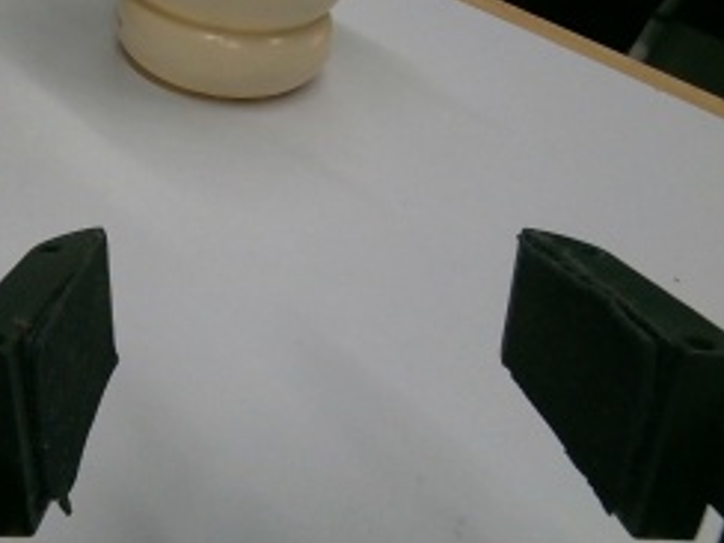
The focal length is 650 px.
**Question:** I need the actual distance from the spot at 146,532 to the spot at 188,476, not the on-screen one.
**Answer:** That's roughly 1.7 cm.

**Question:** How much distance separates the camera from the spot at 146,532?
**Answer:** It's 14.4 cm away.

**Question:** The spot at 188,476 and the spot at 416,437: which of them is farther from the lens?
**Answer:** The spot at 416,437.

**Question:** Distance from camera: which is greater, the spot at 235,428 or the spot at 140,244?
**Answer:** The spot at 140,244 is the farther one.

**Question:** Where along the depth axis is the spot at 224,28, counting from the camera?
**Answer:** About 25.8 cm.

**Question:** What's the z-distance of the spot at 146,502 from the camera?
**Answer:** Around 14.8 cm.

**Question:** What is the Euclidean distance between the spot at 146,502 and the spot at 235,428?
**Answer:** Just about 3.0 cm.

